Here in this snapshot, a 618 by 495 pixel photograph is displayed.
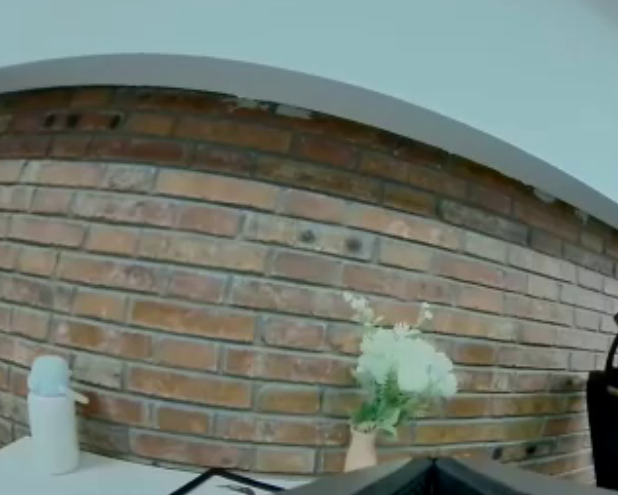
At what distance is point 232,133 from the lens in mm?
594

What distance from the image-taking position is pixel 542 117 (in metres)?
0.47

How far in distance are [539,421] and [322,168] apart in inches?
29.67

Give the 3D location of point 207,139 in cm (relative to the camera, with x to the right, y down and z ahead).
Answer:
(-19.7, -20.4, 59.2)

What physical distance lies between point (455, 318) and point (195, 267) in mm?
493

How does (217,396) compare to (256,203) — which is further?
(256,203)

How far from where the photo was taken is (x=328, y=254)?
0.55 m

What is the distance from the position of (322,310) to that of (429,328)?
0.21 meters

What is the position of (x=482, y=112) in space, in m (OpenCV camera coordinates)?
(0.287, -0.263, 0.462)

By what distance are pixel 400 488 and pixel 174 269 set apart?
54.3cm

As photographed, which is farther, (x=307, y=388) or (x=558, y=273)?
(x=558, y=273)

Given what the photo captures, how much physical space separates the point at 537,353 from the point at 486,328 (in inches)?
6.50

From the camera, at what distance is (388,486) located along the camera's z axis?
0.06 m

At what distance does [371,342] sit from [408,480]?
1.181 ft

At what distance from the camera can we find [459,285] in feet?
1.75

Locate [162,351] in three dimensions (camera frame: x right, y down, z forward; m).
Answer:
(-0.263, 0.166, 0.510)

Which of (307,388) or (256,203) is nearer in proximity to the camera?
(307,388)

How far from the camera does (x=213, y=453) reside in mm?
470

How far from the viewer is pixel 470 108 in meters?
0.46

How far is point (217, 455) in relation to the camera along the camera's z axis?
46.9cm

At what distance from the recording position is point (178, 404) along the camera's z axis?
1.607 feet
